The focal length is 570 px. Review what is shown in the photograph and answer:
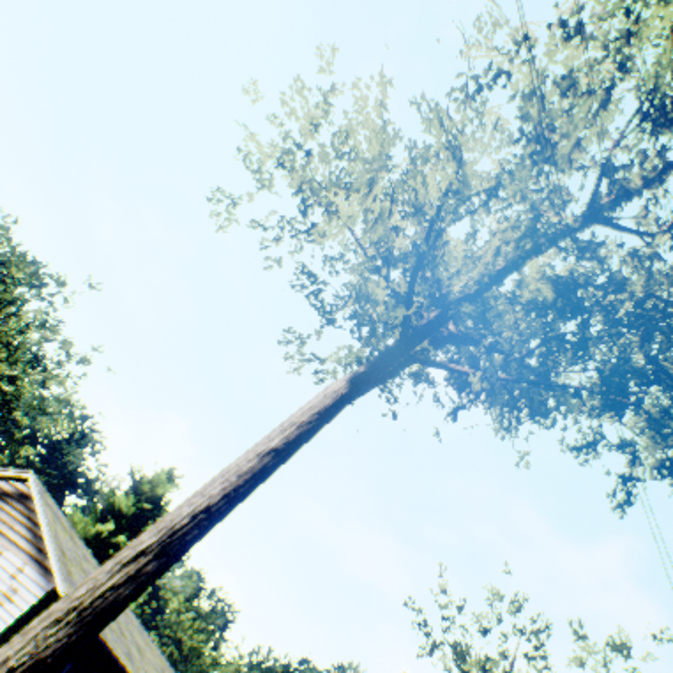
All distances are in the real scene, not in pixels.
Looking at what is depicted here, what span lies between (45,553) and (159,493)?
5026 centimetres

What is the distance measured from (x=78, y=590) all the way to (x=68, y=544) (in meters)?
16.5

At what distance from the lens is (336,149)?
2044 cm

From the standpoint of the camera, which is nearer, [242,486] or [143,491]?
[242,486]

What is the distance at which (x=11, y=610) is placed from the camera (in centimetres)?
1877

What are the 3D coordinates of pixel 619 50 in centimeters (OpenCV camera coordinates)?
(415, -419, 767)

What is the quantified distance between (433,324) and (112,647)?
16.3 meters

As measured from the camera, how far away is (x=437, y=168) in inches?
410

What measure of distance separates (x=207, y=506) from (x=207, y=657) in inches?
3425

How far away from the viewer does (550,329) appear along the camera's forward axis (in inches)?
614

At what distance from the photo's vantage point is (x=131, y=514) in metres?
66.6

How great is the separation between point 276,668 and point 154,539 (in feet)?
262

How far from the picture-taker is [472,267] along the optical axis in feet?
32.4

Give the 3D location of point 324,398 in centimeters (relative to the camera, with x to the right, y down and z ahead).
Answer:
(-13, 106, 996)

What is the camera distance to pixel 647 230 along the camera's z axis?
12.7 m

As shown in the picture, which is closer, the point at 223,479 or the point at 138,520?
the point at 223,479

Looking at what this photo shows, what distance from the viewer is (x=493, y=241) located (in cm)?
960

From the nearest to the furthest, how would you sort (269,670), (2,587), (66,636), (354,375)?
(66,636) → (354,375) → (2,587) → (269,670)

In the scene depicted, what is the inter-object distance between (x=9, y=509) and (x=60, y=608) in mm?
18044

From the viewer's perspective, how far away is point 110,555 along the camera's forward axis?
64337 millimetres

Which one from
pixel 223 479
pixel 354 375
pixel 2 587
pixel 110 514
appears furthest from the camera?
pixel 110 514

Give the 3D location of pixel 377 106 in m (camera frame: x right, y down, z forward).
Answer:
(0.73, -3.78, 9.22)

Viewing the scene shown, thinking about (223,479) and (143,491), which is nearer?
(223,479)
